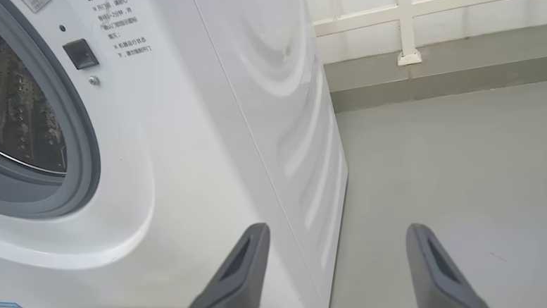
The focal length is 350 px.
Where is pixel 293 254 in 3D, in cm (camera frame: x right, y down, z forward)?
(2.4, 11.9, 40.9)

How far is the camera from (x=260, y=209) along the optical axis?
13.67 inches

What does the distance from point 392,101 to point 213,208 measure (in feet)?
2.49

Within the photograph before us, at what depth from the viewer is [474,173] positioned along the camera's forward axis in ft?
2.11

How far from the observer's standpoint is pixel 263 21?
1.310 feet

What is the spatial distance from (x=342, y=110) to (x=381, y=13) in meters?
0.28

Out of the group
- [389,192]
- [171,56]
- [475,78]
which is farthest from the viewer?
[475,78]

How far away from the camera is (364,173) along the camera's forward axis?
30.04 inches

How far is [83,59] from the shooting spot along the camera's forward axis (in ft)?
1.00

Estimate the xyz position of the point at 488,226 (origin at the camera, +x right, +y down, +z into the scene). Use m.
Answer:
(0.361, 0.121, 0.532)

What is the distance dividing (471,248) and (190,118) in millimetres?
476

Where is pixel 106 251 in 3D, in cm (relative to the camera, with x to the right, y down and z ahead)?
(-20.7, 12.4, 46.1)

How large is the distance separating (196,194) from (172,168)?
0.03 metres

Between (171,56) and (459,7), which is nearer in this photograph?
(171,56)

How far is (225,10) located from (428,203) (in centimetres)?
50.2

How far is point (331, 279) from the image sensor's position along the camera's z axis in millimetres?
549

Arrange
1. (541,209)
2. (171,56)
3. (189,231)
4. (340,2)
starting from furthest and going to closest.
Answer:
(340,2)
(541,209)
(189,231)
(171,56)

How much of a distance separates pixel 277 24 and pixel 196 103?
0.21 meters

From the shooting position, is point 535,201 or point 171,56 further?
point 535,201

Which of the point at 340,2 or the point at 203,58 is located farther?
the point at 340,2

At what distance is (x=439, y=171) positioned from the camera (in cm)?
68.2

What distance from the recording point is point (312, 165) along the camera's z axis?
51.9 cm

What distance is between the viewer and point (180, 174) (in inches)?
12.96
